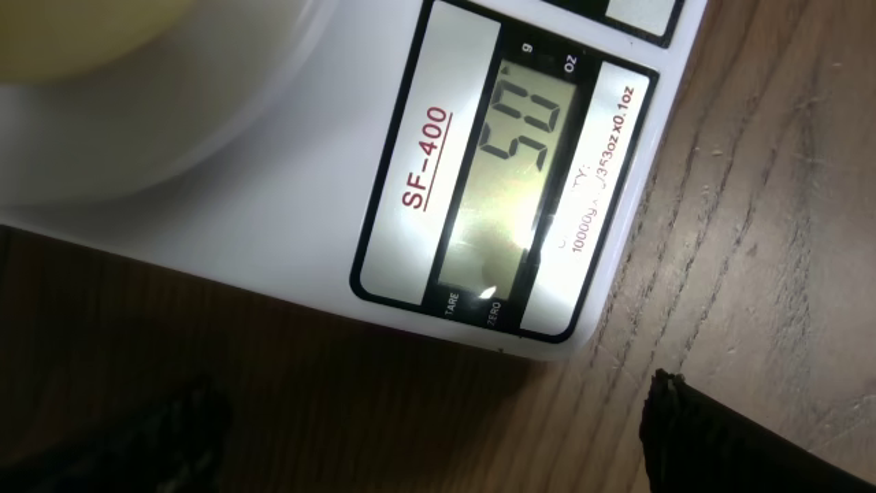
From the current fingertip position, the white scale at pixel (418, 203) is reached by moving 4 millimeters to the left, 37 millimeters up and 23 millimeters forward.
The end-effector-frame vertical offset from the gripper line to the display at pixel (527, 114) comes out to 55 millimeters up.
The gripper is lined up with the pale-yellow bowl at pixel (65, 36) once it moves 62 millimeters to the left and 72 millimeters up.
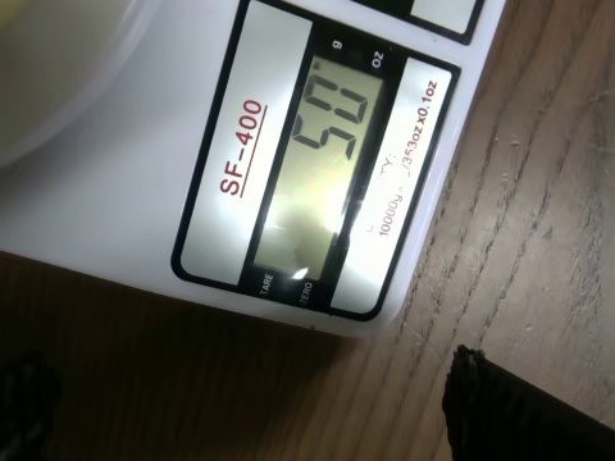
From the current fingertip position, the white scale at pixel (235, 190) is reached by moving 4 millimeters to the left, 37 millimeters up and 23 millimeters forward.
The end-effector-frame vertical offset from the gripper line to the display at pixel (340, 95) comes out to 58 millimeters up.
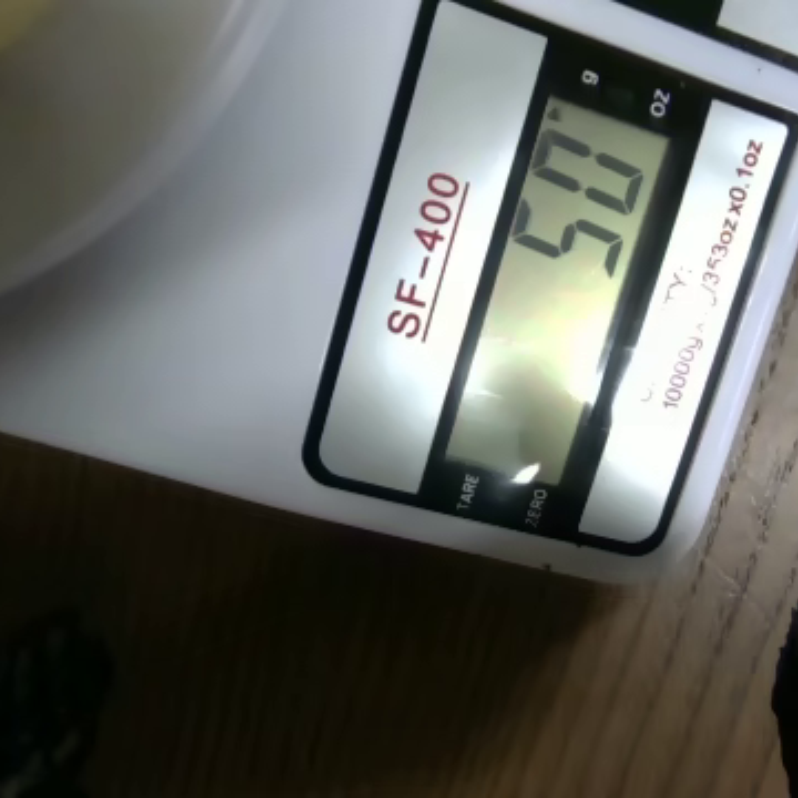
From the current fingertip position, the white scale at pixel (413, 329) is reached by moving 4 millimeters to the left, 37 millimeters up and 23 millimeters forward.
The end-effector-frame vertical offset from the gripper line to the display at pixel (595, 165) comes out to 58 millimeters up.
